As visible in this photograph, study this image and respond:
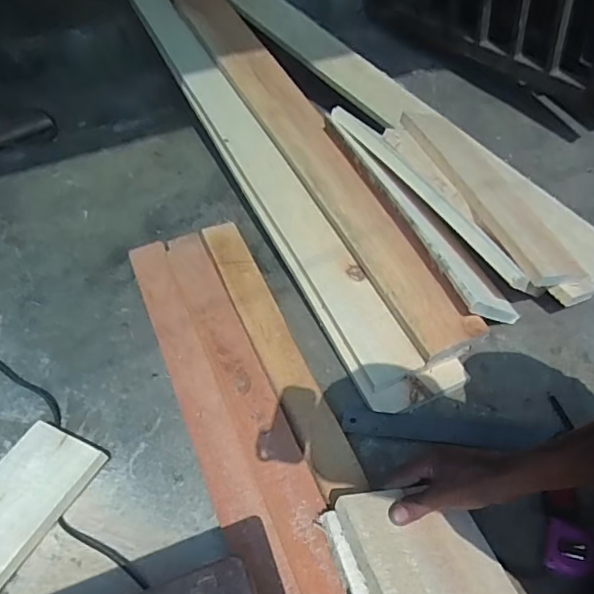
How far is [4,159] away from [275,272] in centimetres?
66.9

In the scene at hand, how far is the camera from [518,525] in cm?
54.7

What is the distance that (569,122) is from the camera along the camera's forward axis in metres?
1.069

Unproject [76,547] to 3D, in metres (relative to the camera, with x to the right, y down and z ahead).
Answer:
(-0.264, 0.309, 0.614)

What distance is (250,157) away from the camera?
952mm

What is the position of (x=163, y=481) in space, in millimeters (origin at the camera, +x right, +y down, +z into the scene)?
(-172, 249, 668)

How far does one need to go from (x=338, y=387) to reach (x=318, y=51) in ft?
2.460

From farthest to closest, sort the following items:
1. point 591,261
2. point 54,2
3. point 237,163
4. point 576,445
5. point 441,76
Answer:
point 54,2
point 441,76
point 237,163
point 591,261
point 576,445

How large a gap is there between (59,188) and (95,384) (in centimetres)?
49.6

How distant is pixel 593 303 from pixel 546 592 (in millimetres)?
460

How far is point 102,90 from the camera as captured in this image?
1294 millimetres

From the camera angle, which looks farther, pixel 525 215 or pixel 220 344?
pixel 525 215

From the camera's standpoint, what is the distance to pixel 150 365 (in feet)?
2.613

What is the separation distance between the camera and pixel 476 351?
73.8cm

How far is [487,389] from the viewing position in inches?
27.00

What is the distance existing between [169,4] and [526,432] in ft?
3.620

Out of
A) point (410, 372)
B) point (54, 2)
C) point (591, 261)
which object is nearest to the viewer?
point (410, 372)

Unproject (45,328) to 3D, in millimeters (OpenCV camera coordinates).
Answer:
(-391, 65, 877)

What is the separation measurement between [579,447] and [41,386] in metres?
0.735

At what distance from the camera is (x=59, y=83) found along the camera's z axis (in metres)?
1.300

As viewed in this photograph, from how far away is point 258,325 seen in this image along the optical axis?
0.784 m

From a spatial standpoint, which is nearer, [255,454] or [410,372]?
[255,454]

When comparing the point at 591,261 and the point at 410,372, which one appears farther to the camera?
the point at 591,261
